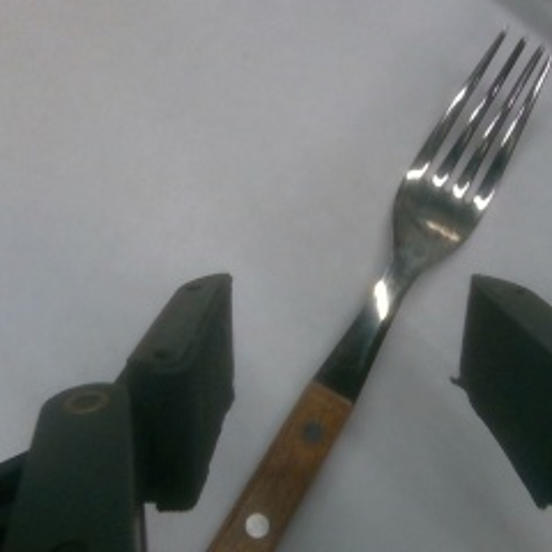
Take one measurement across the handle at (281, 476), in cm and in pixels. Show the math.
Physical size ~ 1.3 cm
Edges: (260, 464), (304, 490)
Apparent size = sqrt((304 - 260)**2 + (490 - 464)**2) = 51 px
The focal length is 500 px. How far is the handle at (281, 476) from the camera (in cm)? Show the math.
Distance from the camera = focal length * physical size / apparent size = 500 * 1.3 / 51 = 12.7 cm
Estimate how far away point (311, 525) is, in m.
0.137
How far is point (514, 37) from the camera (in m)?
0.150
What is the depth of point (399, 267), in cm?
14.2
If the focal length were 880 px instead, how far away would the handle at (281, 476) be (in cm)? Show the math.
Distance from the camera = focal length * physical size / apparent size = 880 * 1.3 / 51 = 22.4 cm
